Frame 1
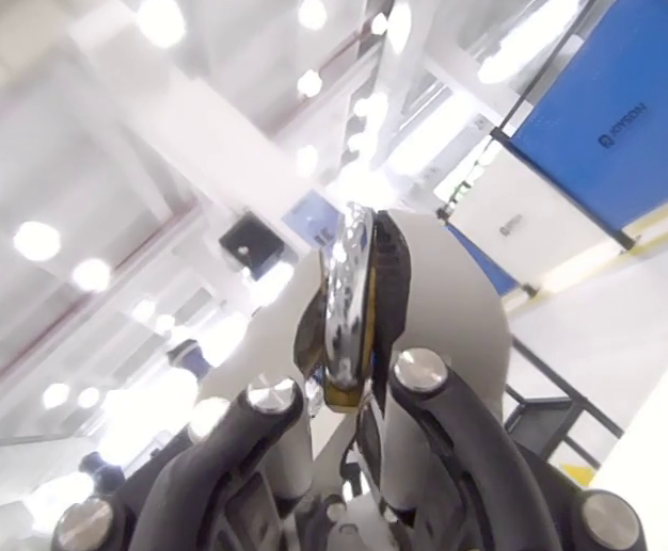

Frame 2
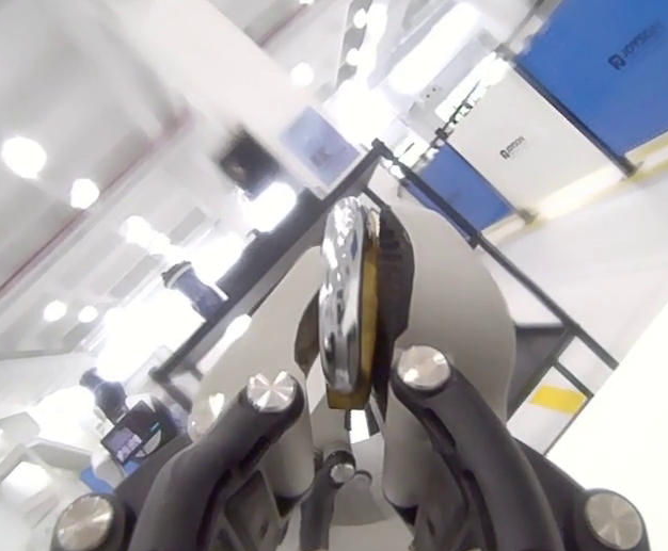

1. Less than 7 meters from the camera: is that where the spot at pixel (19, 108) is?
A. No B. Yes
B
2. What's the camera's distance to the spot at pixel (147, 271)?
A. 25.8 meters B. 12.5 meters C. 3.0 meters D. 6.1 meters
D
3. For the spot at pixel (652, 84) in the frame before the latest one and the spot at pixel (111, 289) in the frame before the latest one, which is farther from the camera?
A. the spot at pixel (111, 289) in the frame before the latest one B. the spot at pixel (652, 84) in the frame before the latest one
A
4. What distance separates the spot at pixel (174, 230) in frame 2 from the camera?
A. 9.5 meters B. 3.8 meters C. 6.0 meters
C
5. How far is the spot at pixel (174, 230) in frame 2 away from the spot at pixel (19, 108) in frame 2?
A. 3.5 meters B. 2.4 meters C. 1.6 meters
B
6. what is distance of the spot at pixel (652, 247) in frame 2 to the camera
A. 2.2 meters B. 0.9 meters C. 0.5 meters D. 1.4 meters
A
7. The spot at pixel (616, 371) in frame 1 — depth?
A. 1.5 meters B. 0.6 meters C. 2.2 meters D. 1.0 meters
C
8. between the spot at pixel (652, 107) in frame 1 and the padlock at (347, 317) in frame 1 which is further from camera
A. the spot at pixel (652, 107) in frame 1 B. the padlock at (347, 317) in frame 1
A
